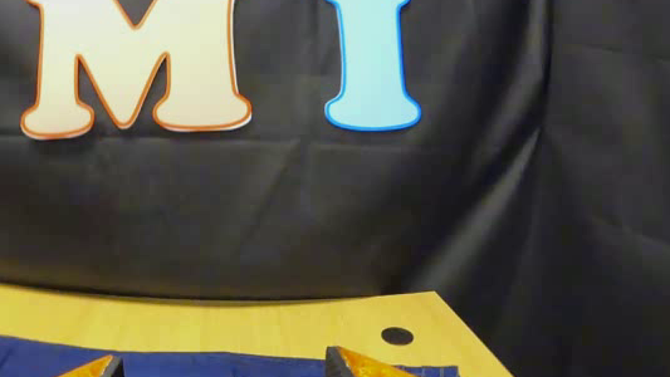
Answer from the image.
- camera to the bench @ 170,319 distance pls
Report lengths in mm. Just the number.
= 628
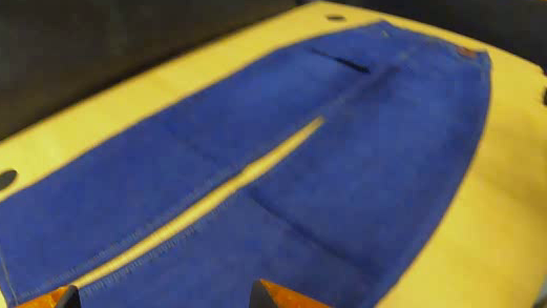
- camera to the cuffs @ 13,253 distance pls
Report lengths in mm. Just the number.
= 253
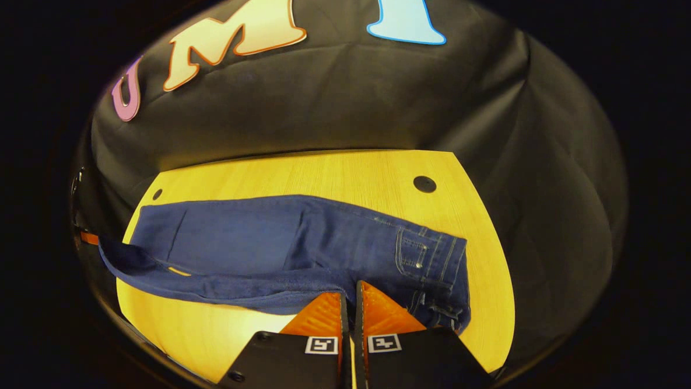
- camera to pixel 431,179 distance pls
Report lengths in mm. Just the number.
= 453
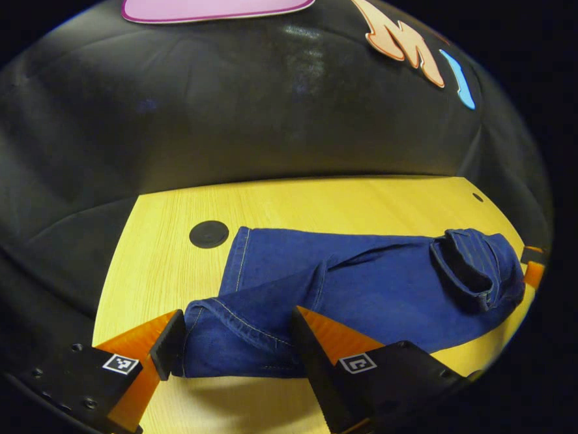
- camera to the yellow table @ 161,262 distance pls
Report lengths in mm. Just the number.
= 207
